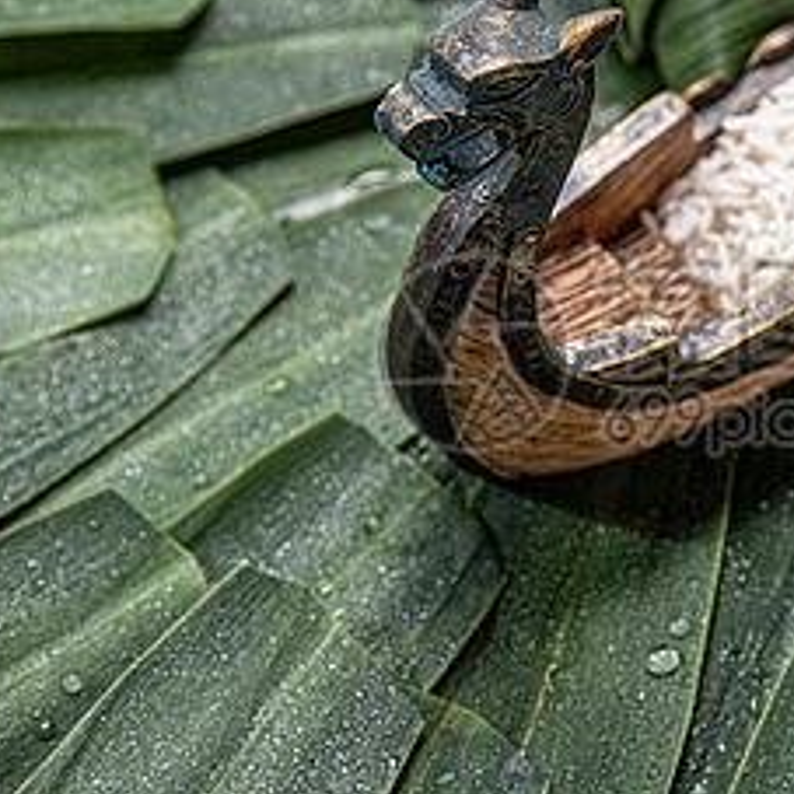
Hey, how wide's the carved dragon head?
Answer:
About 0.018 m across.
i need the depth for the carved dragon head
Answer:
0.236 m from the camera.
